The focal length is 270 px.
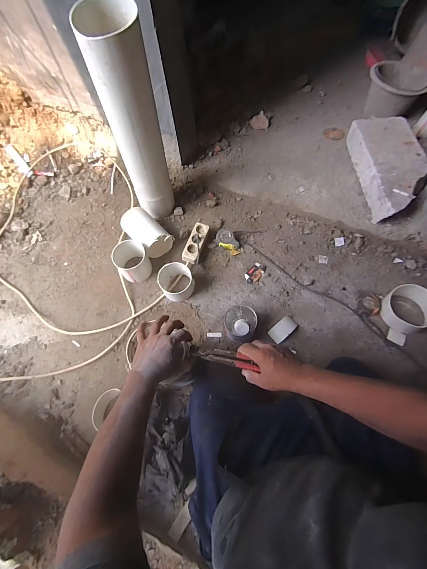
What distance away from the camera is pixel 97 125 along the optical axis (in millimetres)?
1257

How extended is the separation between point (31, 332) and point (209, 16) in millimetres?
2123

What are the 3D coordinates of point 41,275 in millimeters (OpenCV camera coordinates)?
(-679, -34, 1084)

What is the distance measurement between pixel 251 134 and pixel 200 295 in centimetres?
82.9

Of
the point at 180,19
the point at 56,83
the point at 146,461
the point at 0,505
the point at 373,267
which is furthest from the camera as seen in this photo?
the point at 56,83

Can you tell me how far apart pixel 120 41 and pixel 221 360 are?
69.9 cm

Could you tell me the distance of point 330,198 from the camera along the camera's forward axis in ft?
3.49

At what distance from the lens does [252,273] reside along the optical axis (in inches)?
39.48

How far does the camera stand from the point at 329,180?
110.8 centimetres

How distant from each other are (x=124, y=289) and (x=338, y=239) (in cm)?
83.9

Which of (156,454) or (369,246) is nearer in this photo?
(156,454)

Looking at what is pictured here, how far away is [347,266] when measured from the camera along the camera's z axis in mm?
1022

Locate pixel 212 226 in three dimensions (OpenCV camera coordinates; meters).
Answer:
(-0.002, -0.239, 1.129)

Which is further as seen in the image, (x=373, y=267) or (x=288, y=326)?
(x=373, y=267)

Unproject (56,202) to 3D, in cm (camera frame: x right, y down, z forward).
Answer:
(-71.2, -37.2, 124.5)

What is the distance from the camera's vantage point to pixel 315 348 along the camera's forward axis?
884mm

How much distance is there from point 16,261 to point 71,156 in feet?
1.94

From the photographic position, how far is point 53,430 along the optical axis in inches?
32.10

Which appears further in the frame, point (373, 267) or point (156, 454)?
point (373, 267)

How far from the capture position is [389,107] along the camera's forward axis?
1.17 meters

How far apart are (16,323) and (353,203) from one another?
1.34 metres

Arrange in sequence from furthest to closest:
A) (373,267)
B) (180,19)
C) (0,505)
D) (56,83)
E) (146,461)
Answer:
(56,83) → (373,267) → (180,19) → (146,461) → (0,505)

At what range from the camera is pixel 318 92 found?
1403mm
